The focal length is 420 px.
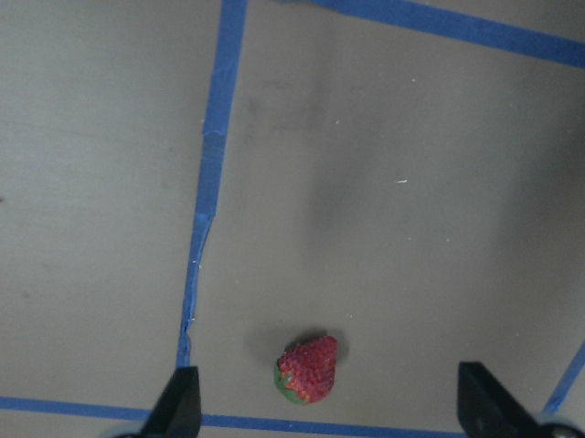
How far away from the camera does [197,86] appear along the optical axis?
0.179 metres

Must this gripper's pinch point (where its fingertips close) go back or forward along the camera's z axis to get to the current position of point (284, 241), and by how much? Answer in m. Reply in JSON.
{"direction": "forward", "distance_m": 0.054}

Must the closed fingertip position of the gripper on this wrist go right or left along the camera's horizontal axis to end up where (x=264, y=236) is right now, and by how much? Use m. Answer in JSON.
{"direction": "left", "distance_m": 0.027}

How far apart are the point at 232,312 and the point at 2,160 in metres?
0.130

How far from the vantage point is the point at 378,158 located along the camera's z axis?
19.9 cm

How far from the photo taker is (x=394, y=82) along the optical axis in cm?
18.4

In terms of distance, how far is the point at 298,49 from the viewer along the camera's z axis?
0.577 feet

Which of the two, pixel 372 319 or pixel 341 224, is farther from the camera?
pixel 372 319

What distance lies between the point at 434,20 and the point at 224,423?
0.253m

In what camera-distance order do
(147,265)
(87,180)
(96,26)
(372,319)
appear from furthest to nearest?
(372,319)
(147,265)
(87,180)
(96,26)

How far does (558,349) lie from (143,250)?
0.251 metres

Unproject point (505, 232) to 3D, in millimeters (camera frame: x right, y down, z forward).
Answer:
(110, 6, 221)

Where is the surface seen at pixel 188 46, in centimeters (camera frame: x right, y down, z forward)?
(-4.3, -7.1, 17.3)

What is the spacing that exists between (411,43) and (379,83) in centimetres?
2.0

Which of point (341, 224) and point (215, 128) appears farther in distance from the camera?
point (341, 224)

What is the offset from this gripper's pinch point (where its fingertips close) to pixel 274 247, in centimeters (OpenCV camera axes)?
(-2.2, -4.4, 5.5)

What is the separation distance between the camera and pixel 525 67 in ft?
0.608

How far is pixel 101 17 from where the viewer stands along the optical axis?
166mm

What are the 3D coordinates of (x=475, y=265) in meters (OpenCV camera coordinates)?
(0.098, 0.024, 0.229)

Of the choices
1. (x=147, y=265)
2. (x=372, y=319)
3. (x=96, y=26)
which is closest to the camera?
(x=96, y=26)

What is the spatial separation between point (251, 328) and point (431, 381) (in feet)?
0.394

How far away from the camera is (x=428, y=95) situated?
188mm

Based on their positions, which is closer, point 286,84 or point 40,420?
point 286,84

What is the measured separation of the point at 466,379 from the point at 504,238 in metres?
0.109

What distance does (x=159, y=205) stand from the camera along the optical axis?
0.201 metres

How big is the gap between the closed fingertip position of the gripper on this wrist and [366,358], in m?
0.100

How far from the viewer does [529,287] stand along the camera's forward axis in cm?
23.8
